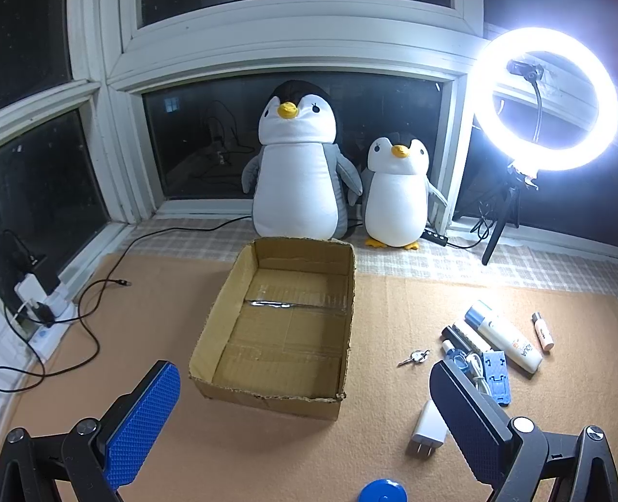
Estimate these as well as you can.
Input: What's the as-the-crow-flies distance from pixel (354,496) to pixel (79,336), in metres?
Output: 0.480 m
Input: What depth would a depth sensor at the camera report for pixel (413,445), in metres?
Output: 0.266 m
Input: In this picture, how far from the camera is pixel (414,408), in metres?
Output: 0.304 m
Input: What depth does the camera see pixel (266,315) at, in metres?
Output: 0.422 m
